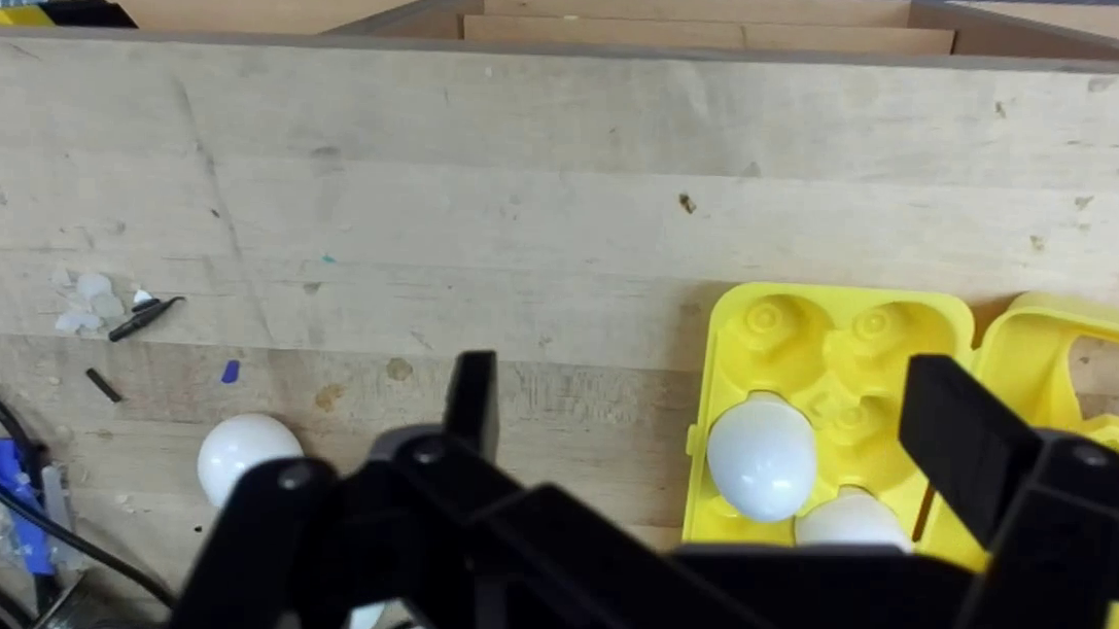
For a two-finger grasp, how wide is the white egg at pixel (760, 438)?
1.8 inches
Let me know the depth of the white egg at pixel (760, 438).
11.9 inches
